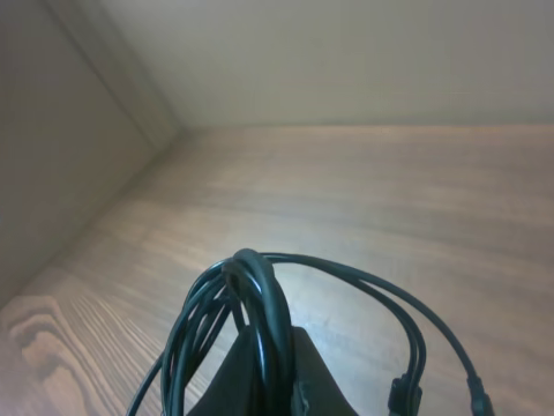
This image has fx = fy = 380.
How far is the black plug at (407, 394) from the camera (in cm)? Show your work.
Physical size ≈ 2.9 cm
Opposite edges: (389, 394), (421, 394)
Apparent size = 421 - 389 = 32 px
Distance from the camera = focal length * physical size / apparent size = 380 * 2.9 / 32 = 34.4 cm
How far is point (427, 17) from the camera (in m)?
0.513
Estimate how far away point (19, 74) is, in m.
0.791
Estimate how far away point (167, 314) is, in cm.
57.3
